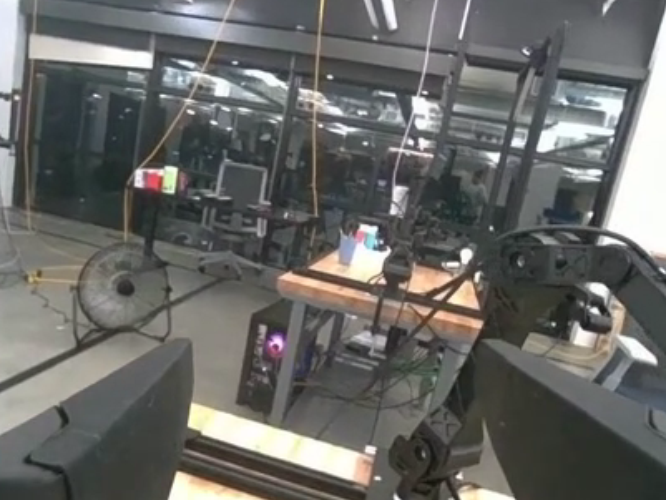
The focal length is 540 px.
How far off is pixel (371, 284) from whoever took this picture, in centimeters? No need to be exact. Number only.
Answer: 209
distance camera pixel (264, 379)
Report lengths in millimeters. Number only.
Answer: 2610
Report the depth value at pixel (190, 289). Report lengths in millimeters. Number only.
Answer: 4470
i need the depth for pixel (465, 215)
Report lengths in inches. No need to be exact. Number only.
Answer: 177
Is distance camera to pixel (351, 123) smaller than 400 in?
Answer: Yes.
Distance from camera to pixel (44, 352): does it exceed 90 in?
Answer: Yes.
